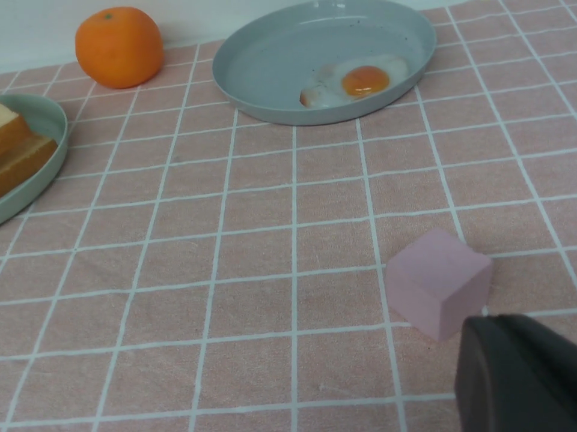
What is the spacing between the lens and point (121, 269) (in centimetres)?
33.4

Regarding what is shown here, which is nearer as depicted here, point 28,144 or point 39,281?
point 39,281

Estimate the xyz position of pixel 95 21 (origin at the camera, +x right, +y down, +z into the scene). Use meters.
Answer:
(-0.169, -0.171, 0.481)

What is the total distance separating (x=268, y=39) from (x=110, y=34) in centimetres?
14.2

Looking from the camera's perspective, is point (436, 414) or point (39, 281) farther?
point (39, 281)

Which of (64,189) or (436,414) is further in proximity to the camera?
(64,189)

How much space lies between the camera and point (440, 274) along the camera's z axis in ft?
0.82

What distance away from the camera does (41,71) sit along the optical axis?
56.2cm

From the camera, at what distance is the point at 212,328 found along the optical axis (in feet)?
0.95

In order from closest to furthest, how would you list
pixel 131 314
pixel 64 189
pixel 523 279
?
pixel 523 279 → pixel 131 314 → pixel 64 189

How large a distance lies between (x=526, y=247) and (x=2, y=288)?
311 millimetres

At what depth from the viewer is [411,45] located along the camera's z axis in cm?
46.9

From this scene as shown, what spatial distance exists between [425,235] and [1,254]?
27.5cm

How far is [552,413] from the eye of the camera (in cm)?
8.2

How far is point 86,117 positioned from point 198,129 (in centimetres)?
11.4

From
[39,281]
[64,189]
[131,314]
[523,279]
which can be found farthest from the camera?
[64,189]

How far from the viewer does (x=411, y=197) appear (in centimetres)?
34.0

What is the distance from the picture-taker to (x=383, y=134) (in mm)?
393

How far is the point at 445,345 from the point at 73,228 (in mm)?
252

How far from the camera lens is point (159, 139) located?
43.4cm

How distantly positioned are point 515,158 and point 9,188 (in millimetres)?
358

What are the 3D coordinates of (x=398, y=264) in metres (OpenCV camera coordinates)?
(0.052, 0.023, 0.258)

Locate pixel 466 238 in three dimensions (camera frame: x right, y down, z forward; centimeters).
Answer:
(10.0, 1.3, 30.9)
